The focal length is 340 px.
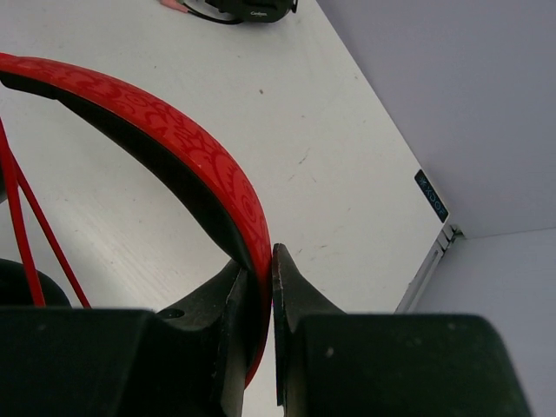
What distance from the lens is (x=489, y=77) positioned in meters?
0.493

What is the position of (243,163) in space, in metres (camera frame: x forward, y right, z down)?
(0.441, -0.045, -0.064)

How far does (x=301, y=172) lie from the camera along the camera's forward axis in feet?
1.602

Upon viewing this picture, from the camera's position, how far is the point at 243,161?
442mm

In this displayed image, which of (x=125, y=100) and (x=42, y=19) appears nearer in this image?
(x=125, y=100)

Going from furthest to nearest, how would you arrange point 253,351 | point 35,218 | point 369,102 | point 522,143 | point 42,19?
point 369,102, point 522,143, point 42,19, point 35,218, point 253,351

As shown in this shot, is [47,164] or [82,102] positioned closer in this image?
[82,102]

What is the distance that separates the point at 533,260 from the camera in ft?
1.772

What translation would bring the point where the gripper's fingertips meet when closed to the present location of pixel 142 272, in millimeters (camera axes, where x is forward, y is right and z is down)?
(203, -135, 45)

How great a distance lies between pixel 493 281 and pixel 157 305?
20.47 inches

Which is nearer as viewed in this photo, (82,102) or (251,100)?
(82,102)

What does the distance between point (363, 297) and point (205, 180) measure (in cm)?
45.5

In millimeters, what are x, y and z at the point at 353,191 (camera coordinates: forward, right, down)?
(537, 118, -35)

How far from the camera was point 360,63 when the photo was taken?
60.2cm

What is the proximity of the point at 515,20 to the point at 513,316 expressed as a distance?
40.2cm

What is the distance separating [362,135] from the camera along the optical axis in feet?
1.881

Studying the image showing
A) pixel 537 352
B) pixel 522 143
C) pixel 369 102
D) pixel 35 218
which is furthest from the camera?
pixel 369 102

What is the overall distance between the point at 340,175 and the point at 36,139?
1.276 feet

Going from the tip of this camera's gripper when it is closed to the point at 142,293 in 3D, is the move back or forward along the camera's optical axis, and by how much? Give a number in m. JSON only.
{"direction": "forward", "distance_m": 0.199}

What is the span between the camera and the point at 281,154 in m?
0.476

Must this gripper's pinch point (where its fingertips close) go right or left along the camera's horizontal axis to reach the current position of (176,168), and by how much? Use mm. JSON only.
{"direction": "left", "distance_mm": 23}

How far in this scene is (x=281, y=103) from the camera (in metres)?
0.494

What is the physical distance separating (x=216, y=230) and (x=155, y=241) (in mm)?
282

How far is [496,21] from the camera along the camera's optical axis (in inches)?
17.70

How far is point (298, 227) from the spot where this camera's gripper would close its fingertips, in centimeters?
32.1

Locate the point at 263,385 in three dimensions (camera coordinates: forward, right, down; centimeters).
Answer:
(39.9, -1.7, 20.2)

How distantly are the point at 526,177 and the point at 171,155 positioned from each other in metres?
0.623
